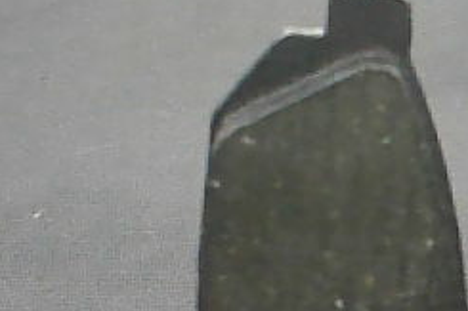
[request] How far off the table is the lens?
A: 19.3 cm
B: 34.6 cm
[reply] B
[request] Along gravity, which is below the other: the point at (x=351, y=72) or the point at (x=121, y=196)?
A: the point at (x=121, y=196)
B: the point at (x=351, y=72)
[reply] A
